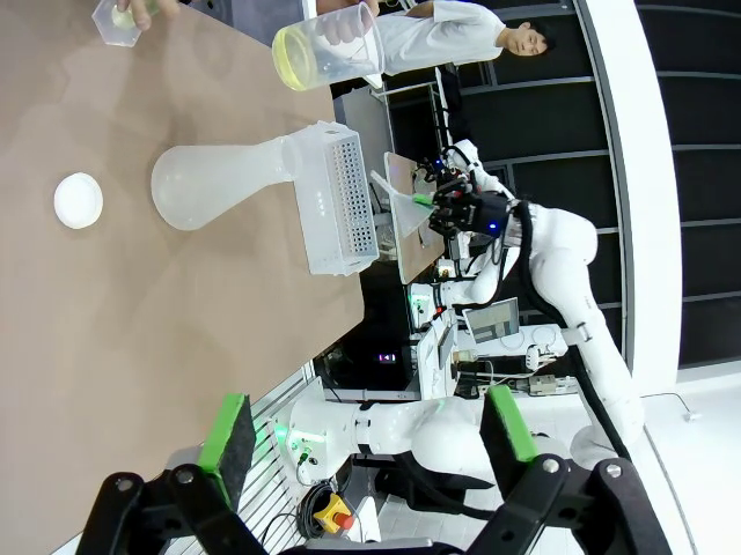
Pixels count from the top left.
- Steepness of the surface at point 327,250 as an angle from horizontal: 65°
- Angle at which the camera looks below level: 20°
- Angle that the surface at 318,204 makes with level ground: 6°
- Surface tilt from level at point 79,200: 3°
